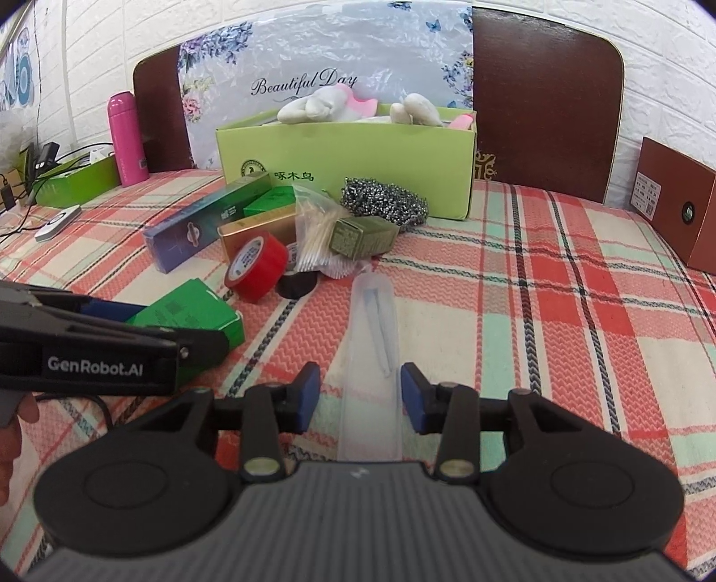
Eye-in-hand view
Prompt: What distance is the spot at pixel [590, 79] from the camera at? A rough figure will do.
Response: 11 inches.

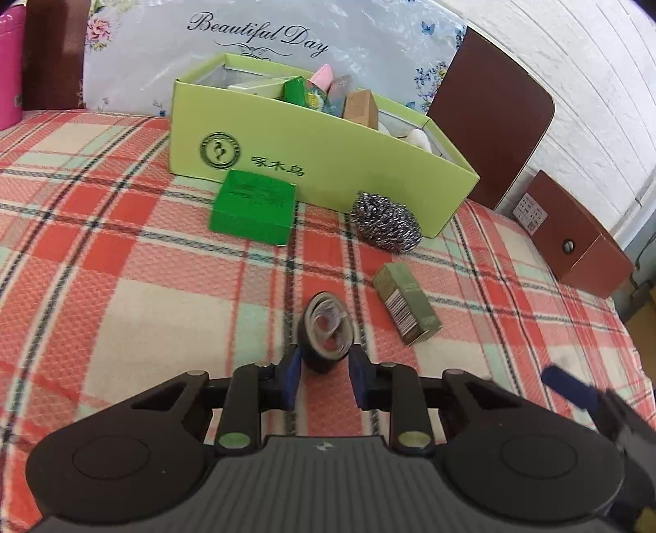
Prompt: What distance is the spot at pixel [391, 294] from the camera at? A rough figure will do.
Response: 9 inches.

